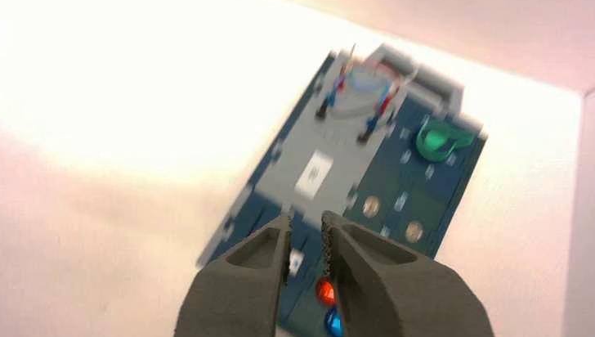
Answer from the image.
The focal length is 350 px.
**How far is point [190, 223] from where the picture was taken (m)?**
Looks like 0.456 m.

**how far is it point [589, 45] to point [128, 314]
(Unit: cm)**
It comes to 71.5 cm.

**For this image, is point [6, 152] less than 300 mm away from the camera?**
no

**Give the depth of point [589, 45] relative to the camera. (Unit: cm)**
Roughly 49.4 cm.

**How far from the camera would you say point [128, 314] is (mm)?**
I'd say 421 mm.

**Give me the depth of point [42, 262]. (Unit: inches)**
16.8 in.

